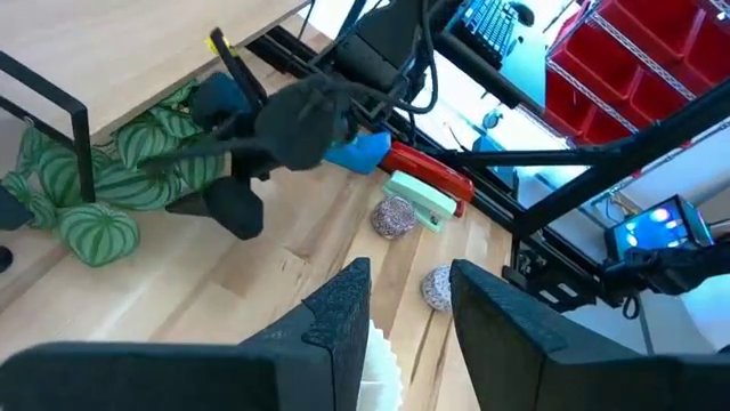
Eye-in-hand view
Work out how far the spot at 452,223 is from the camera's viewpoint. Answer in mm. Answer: 654 millimeters
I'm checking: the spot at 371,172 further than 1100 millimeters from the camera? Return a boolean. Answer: false
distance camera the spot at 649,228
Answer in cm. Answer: 232.5 centimeters
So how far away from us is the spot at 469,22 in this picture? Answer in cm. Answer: 97.0 centimeters
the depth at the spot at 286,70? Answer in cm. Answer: 64.9 centimeters
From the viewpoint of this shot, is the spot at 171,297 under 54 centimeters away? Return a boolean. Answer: true
